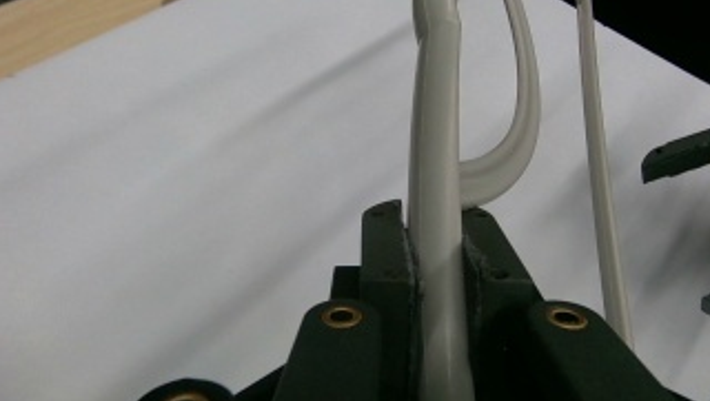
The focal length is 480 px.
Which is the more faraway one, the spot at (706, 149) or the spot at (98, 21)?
spot at (98, 21)
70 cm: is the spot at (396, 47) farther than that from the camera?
no
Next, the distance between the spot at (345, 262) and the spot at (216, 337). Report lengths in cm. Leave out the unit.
8.0
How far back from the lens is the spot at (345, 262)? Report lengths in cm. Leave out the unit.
27.7
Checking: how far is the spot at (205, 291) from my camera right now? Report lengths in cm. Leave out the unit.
26.1
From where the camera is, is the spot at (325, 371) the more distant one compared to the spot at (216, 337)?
no
